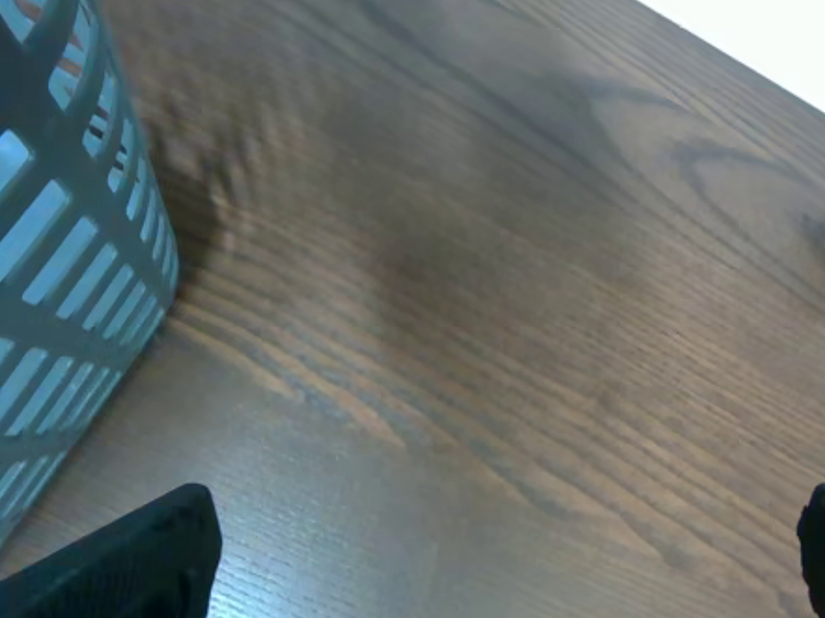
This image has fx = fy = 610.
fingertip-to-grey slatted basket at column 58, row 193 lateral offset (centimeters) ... 12 left
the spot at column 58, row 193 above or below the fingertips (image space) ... above
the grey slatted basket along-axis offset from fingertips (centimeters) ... 9
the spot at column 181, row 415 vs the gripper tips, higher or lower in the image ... higher
